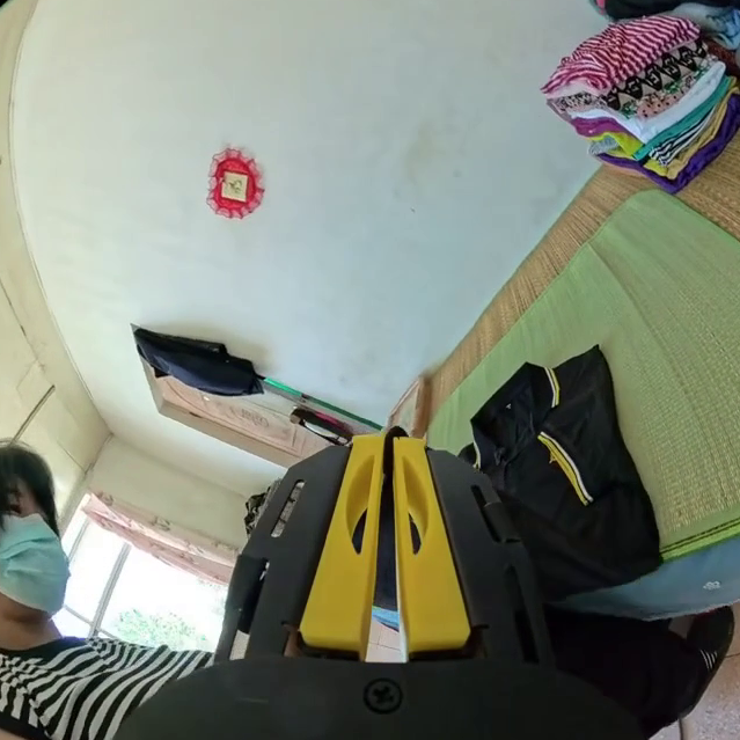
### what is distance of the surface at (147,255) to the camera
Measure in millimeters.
1358

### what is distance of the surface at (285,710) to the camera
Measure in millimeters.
31

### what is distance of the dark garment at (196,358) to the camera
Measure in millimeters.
1626

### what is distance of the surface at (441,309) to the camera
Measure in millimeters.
1239

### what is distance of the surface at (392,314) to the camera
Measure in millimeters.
1312

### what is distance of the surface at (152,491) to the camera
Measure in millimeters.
2744

